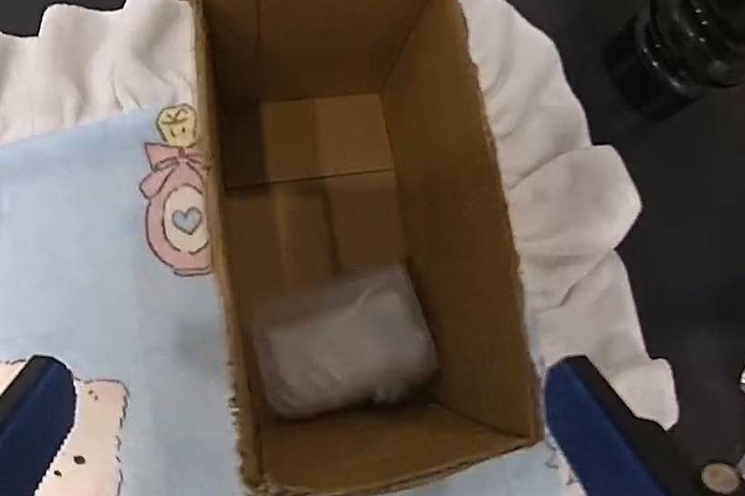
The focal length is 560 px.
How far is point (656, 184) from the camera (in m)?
0.362
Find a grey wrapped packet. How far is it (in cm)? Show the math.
Position in the image: (344, 344)
Endpoints: (330, 282), (356, 405)
Span in pixels = sqrt((356 - 330)^2 + (405 - 282)^2) = 126 px
Physical span: about 6.9 cm
Distance from the camera = focal length * physical span / span in pixels = 560 * 6.9 / 126 = 30.7 cm
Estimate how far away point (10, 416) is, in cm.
8.3
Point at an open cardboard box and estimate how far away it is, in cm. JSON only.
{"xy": [361, 222], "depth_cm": 32.4}
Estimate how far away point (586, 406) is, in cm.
9.0
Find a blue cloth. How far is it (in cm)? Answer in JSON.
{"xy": [80, 251], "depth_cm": 31.8}
